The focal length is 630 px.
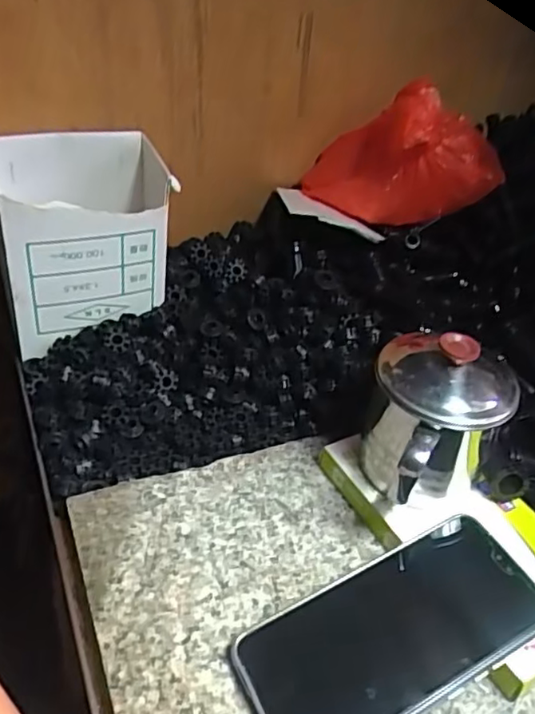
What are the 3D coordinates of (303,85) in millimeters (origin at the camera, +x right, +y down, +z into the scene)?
(30, -222, 516)

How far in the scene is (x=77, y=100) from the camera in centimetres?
46.5

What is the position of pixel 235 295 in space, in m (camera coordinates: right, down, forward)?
(-0.026, -0.051, 0.531)

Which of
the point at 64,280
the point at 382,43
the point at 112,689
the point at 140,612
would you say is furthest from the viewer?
the point at 382,43

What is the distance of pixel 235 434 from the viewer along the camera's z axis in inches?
17.88

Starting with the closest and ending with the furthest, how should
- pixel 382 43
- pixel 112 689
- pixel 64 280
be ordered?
pixel 112 689 < pixel 64 280 < pixel 382 43

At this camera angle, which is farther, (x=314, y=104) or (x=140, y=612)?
(x=314, y=104)

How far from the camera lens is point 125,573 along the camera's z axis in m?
0.356

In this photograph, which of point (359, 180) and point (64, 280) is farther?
point (359, 180)

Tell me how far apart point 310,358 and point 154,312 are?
12.6cm

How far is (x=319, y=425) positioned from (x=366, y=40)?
12.35 inches

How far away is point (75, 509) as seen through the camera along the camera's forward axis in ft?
1.264

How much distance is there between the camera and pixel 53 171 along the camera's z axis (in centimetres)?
49.8

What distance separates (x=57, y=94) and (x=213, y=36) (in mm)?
122

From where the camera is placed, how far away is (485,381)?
0.356 m

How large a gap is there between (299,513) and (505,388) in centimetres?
14.8

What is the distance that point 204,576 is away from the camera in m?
0.360

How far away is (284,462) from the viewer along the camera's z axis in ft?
1.424

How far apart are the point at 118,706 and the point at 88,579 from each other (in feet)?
0.234

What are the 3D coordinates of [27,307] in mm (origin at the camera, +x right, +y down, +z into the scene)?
(-175, -36, 463)

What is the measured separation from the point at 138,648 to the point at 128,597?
1.16 inches

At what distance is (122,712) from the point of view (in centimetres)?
30.0

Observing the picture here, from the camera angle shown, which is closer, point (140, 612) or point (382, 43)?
point (140, 612)
